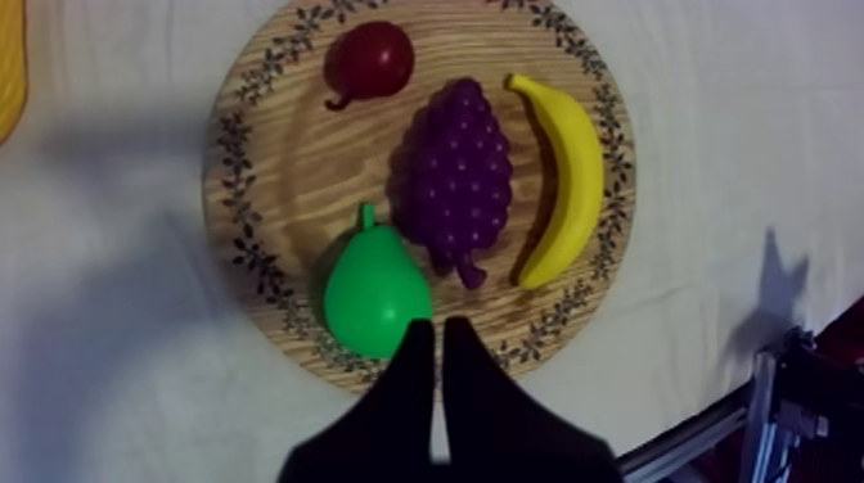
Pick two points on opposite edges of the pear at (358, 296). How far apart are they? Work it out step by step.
Actual size ≈ 6.7 cm
Opposite edges: (327, 323), (409, 253)
Apparent size = √((409 − 327)² + (323 − 253)²) = 108 px
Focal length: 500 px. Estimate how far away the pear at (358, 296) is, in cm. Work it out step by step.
Distance from the camera = focal length × actual size / apparent size = 500 × 6.7 / 108 = 31.0 cm
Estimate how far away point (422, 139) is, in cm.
32.1
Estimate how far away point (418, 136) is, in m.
0.328
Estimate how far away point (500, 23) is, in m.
0.347
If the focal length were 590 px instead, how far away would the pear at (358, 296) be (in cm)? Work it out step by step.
Distance from the camera = focal length × actual size / apparent size = 590 × 6.7 / 108 = 36.6 cm
